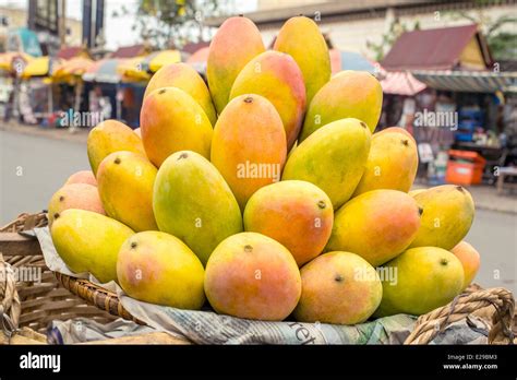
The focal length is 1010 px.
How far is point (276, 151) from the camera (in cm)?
115.0
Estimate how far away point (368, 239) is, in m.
1.111
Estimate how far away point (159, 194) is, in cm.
110.1
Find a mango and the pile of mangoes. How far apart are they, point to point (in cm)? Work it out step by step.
Mango: at (249, 145), depth: about 112.9 cm
Pile of mangoes: at (265, 193), depth: about 109.0 cm
Gap in the image plane: about 5.6 cm
Depth gap = 112.9 - 109.0 = 3.9 cm
Distance = sqrt(gap in the image plane^2 + depth gap^2) = sqrt(5.6^2 + 3.9^2) = 6.8 cm
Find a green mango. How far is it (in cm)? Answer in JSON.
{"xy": [194, 203], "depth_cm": 108.8}
